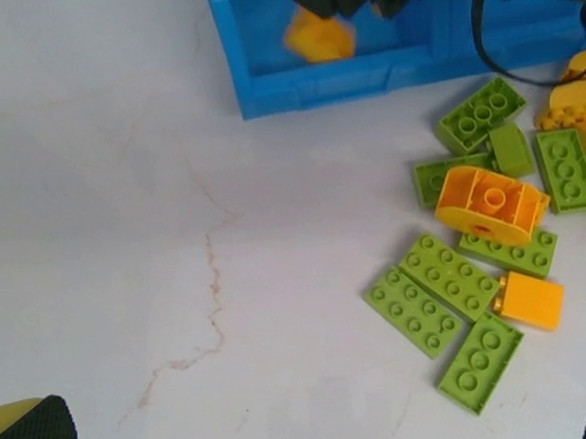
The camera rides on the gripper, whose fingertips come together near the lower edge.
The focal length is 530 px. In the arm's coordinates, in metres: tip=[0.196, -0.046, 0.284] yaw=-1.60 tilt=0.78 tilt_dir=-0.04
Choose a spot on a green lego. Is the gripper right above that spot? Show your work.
Green lego: pixel (474, 374)
Where the gripper would land: (325, 410)
Offset right in the picture ≈ 0.098 m
Offset up in the picture ≈ 0.022 m
Picture right, in the arm's axes = (cos(yaw), sin(yaw)) = (cos(-1.60), sin(-1.60)) = (-0.029, -1.000)
Picture up, in the arm's axes = (-sin(yaw), cos(yaw)) = (1.000, -0.029)
Move = offset right · picture right + offset up · picture up = 0.098 · (-0.029, -1.000) + 0.022 · (1.000, -0.029) = (0.019, -0.099) m
New position = tip + move = (0.196, -0.046) + (0.019, -0.099) = (0.215, -0.145) m
Distance to move = √(0.019² + (-0.099)²) = 0.101 m
Lined up (within 0.02 m)? 0.101 ≥ 0.02, so no
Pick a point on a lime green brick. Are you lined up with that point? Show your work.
Lime green brick: pixel (462, 130)
Where the gripper would land: (325, 410)
Offset right in the picture ≈ 0.104 m
Offset up in the picture ≈ 0.196 m
Picture right, in the arm's axes = (cos(yaw), sin(yaw)) = (cos(-1.60), sin(-1.60)) = (-0.029, -1.000)
Picture up, in the arm's axes = (-sin(yaw), cos(yaw)) = (1.000, -0.029)
Move = offset right · picture right + offset up · picture up = 0.104 · (-0.029, -1.000) + 0.196 · (1.000, -0.029) = (0.193, -0.110) m
New position = tip + move = (0.196, -0.046) + (0.193, -0.110) = (0.389, -0.156) m
Distance to move = √(0.193² + (-0.110)²) = 0.222 m
Lined up (within 0.02 m)? 0.222 ≥ 0.02, so no
